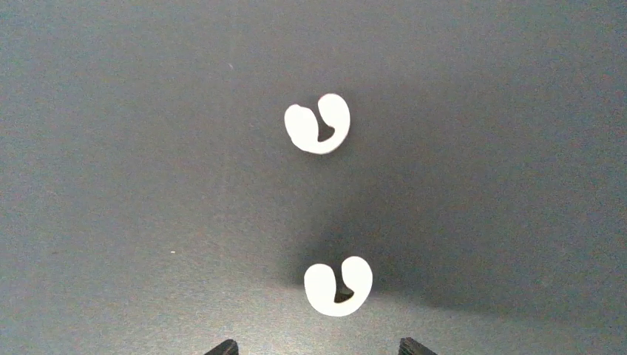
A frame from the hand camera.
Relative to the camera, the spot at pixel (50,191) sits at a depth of 17 cm.
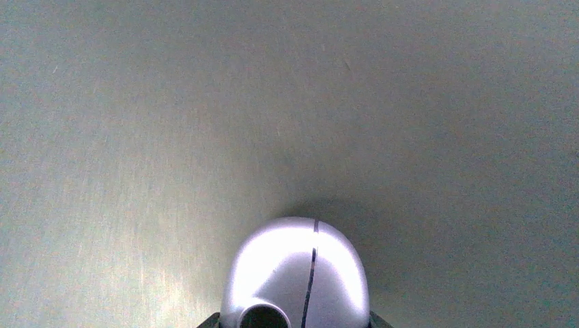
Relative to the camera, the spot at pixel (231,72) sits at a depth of 13 cm.
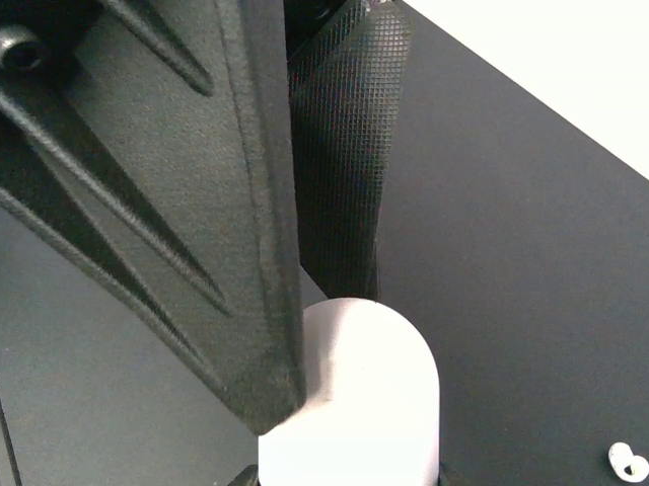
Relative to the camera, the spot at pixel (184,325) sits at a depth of 8 cm.
